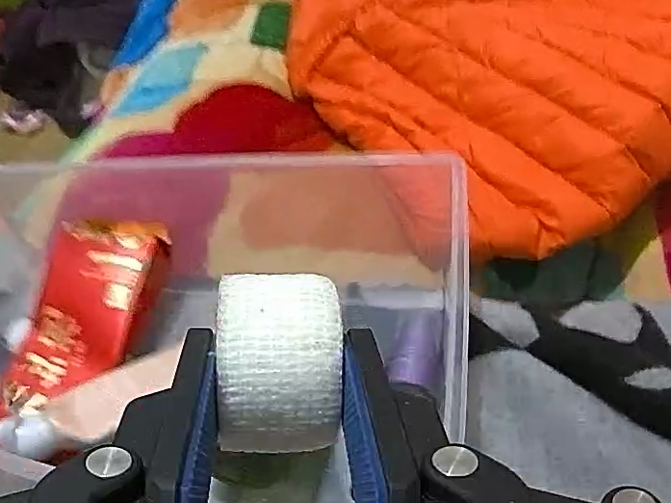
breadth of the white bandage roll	2.3 centimeters.
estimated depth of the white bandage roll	11.1 centimeters.
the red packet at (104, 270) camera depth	27.2 centimeters.
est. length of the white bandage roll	3.6 centimeters.
